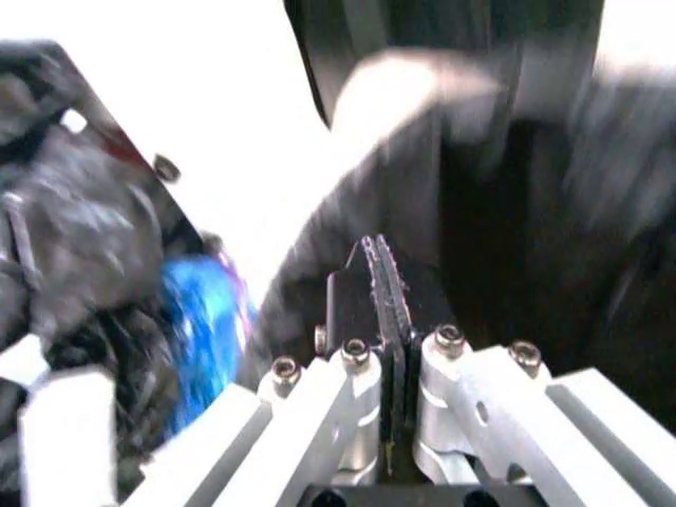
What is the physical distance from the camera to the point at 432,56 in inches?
13.91

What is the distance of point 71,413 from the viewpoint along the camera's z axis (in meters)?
0.15

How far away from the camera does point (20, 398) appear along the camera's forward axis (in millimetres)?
489

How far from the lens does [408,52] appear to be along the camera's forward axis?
35.8 centimetres

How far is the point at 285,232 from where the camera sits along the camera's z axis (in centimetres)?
65.3

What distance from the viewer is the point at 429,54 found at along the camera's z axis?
1.155 ft

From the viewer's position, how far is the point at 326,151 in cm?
50.2
